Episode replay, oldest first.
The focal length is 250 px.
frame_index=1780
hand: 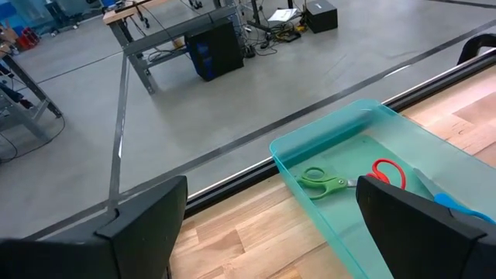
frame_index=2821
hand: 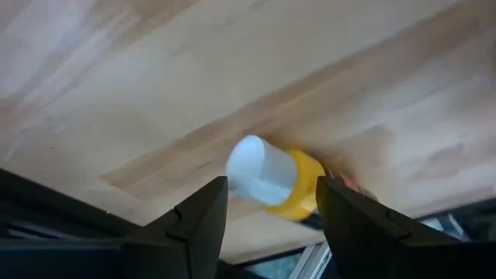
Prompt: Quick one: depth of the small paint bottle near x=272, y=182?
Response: 0.11 metres.

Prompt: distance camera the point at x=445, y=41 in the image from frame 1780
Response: 2.18 metres.

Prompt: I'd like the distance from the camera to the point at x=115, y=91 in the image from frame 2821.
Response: 0.10 metres.

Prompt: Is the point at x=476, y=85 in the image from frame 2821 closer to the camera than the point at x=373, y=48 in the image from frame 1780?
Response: Yes.

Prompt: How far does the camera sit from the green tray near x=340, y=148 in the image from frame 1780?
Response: 0.42 metres.

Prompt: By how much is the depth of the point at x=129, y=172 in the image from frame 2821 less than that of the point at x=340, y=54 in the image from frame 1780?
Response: 2.35 metres.

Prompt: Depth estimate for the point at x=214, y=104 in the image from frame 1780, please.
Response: 2.34 metres.

